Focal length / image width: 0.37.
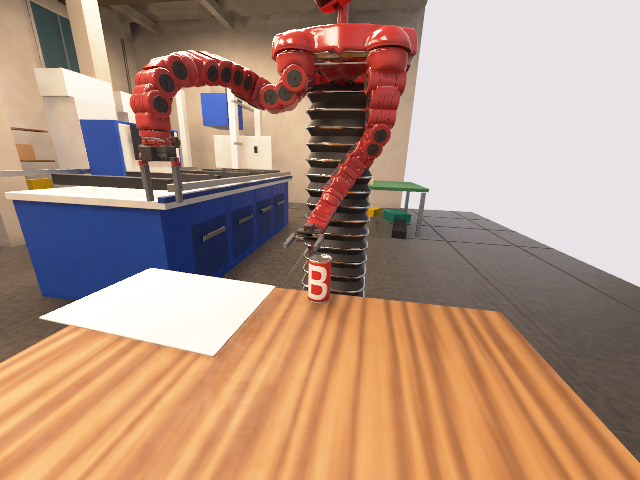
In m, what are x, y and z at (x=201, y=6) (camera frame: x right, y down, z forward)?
(-2.652, -5.226, 5.756)

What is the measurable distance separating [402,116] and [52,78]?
6.33 m

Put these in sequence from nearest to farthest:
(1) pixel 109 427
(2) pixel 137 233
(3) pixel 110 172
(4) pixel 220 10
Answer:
(1) pixel 109 427
(2) pixel 137 233
(3) pixel 110 172
(4) pixel 220 10

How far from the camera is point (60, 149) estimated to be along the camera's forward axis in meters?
4.02

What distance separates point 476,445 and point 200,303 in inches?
24.24

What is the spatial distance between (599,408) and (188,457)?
6.113 ft

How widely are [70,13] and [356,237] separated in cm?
599.1

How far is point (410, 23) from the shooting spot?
5.62m

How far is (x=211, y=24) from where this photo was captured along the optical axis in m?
6.26

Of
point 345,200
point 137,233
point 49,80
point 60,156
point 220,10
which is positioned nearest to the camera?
point 345,200

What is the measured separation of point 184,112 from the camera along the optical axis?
20.019 ft

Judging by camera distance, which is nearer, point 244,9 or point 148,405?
point 148,405

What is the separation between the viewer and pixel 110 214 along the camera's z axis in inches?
68.47

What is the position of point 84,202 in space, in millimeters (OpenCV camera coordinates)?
(-1572, -250, 1716)

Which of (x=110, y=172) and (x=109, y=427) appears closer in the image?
(x=109, y=427)

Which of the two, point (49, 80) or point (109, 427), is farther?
point (49, 80)

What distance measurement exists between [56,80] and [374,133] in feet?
16.83

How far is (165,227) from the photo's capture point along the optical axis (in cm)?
173.1

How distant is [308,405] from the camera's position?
39.9 centimetres

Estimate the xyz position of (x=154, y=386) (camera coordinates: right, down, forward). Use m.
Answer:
(-0.272, 0.241, 0.423)

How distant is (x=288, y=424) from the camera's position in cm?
36.9

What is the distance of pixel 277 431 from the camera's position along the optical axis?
0.36 m

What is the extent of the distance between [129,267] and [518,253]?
4.38 m
